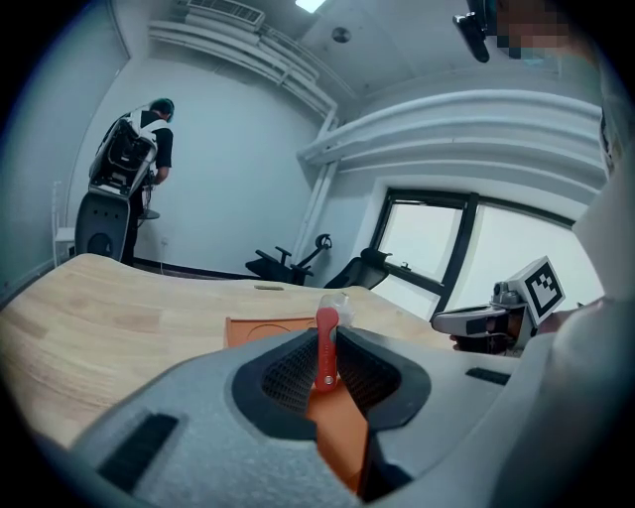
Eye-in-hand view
Give the depth of the spot at [439, 224] relative to the camera.
Answer:
The depth is 1.19 m.
the depth at the spot at [262, 149]?
Answer:
Depth: 1.59 m.
Need depth of the spot at [338, 167] from the camera.
Answer:
Approximately 1.92 m.
How far is the spot at [338, 167] away from the spot at [334, 154]?
Answer:
Approximately 0.35 m.
Which is the far one, the spot at [197, 217] or the spot at [281, 240]?
Answer:
The spot at [281, 240], I'd say.
From the camera, how far is the spot at [334, 154]?
Answer:
It's 1.57 m away.
Estimate depth: the spot at [369, 215].
Answer:
About 1.53 m.
